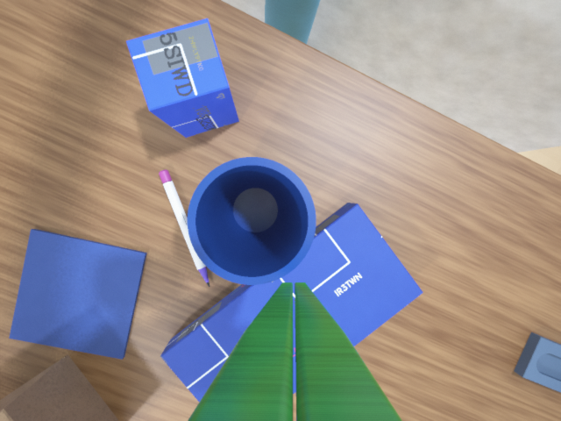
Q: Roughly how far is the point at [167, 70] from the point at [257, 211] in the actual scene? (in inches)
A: 4.9
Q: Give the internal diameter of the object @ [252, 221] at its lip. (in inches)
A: 2.2
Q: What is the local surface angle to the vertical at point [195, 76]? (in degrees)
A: 90
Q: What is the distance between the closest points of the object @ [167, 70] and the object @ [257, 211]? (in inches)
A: 1.6
